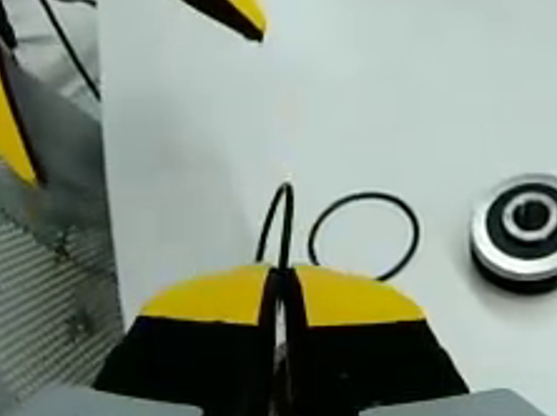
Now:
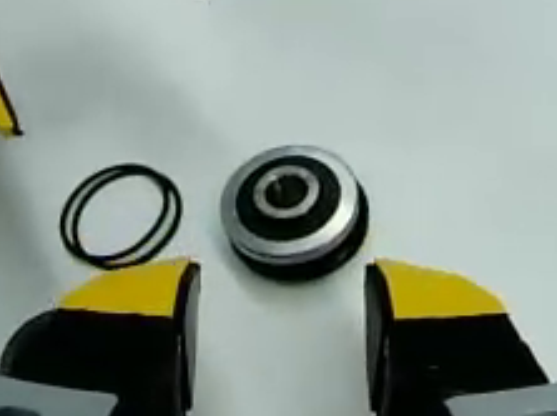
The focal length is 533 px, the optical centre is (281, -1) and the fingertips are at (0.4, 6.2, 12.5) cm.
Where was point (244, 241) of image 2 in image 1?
[488, 257]
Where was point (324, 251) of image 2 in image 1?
out of view
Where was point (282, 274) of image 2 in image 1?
[519, 289]
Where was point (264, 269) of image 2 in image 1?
[505, 283]
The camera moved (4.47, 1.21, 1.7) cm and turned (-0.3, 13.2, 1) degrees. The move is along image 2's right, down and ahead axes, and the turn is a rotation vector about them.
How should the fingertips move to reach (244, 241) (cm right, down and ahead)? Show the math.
In image 1: (488, 257)
Lens distortion: too large to triangulate
Estimated depth: about 13.9 cm
Right of the camera: about -1.0 cm
Down from the camera: about 6.8 cm
Offset = (right, down, depth) - fingertips = (-1.0, 6.8, 13.9) - (0.4, 6.2, 12.5) = (-1.4, 0.6, 1.4) cm
Between the fingers? maybe
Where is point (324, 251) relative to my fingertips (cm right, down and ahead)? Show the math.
In image 1: out of view, so can't triangulate
Estimated depth: about 13.5 cm
Right of the camera: about 1.2 cm
Down from the camera: about 6.9 cm
Offset = (right, down, depth) - fingertips = (1.2, 6.9, 13.5) - (0.4, 6.2, 12.5) = (0.8, 0.7, 1.0) cm
Between the fingers? maybe
